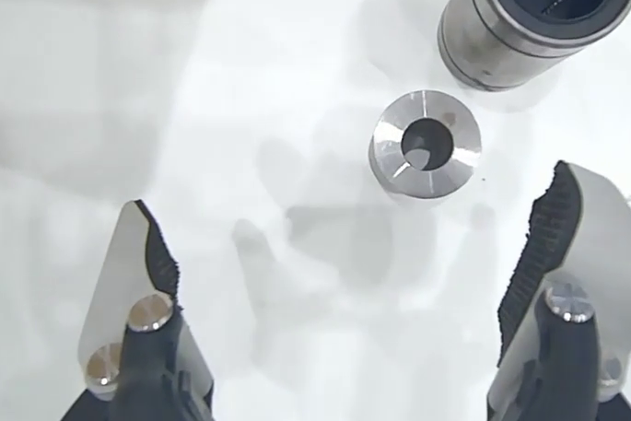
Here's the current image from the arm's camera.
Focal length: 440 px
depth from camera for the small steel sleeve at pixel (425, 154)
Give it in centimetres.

15.6 cm

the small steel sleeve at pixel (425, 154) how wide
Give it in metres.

0.039 m

